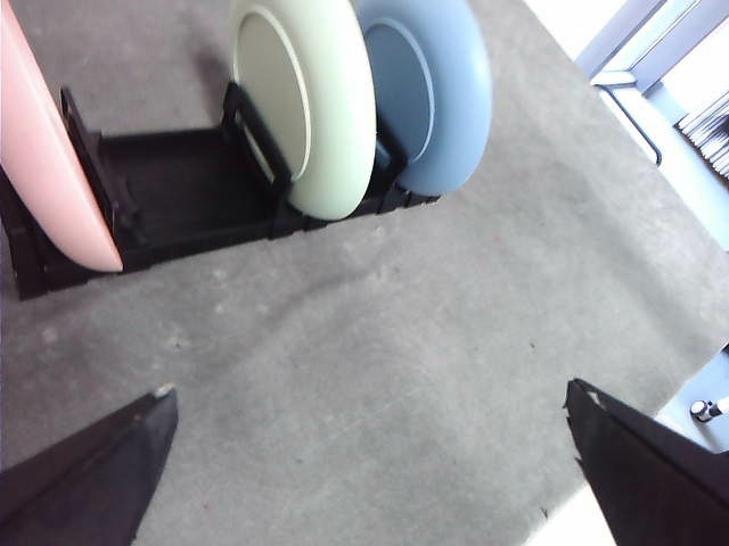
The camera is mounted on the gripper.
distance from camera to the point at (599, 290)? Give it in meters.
0.644 meters.
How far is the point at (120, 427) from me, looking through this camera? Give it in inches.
3.9 inches.
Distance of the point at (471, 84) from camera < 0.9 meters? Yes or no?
Yes.
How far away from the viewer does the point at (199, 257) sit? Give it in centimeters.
41.9 centimeters.
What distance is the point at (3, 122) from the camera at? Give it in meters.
0.225 meters.
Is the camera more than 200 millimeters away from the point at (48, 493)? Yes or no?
No.
